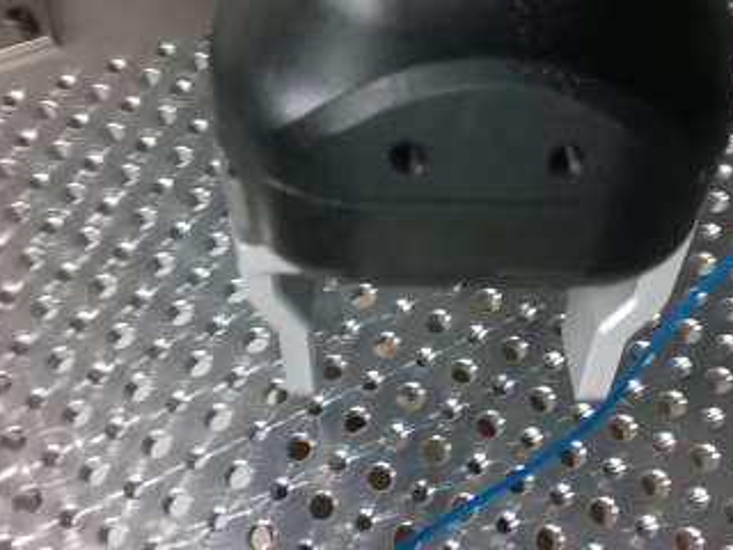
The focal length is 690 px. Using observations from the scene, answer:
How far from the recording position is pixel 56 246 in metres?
0.255

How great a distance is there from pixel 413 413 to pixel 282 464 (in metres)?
0.045

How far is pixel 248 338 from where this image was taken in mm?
242

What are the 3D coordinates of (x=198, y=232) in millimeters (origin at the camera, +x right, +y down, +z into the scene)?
(-60, -15, 256)

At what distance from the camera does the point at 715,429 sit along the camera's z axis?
0.742ft

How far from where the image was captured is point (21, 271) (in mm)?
252

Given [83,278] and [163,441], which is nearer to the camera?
[163,441]

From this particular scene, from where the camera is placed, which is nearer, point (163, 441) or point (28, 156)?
point (163, 441)

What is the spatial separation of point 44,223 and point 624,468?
0.218 meters

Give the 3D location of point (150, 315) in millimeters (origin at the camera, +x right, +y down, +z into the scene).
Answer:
(-74, 14, 245)

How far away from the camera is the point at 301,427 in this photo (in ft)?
0.756

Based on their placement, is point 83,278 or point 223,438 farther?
point 83,278

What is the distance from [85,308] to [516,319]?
14.9 centimetres

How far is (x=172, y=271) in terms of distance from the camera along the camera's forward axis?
0.824 ft

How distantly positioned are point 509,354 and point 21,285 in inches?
6.73

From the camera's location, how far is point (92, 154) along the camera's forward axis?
0.268 metres

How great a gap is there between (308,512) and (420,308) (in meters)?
0.077

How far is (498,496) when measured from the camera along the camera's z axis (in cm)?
22.1

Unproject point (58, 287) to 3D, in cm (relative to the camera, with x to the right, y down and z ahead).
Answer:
(-10.6, 0.5, 25.0)

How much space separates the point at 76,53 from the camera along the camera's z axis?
286 millimetres

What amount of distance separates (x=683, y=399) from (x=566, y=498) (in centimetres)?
5.4
